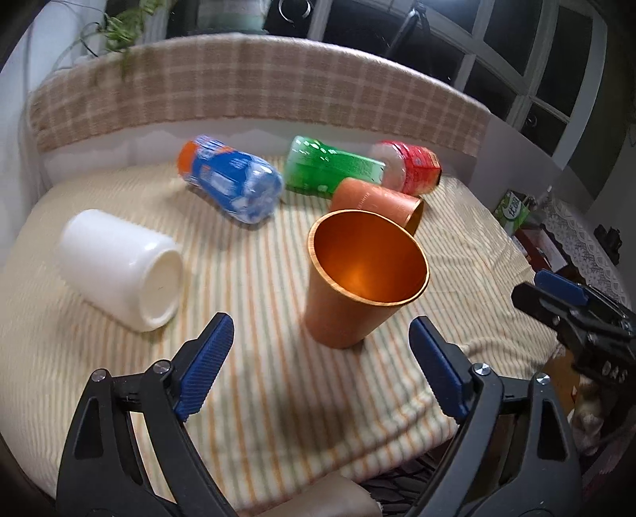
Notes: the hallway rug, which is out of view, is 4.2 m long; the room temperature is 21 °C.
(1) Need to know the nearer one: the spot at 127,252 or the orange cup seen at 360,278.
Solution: spot at 127,252
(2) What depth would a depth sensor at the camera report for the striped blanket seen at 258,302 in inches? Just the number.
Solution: 7.6
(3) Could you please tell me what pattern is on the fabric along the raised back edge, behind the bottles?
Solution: A plaid or checked pattern
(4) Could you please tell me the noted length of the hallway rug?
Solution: 4.2 m
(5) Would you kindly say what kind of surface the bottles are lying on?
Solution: A cushioned surface with striped fabric
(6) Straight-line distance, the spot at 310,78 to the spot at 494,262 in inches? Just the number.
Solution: 15.2
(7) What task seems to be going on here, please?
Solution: Picking up cups and bottles
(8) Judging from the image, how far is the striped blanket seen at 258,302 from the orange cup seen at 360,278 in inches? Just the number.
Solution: 3.3
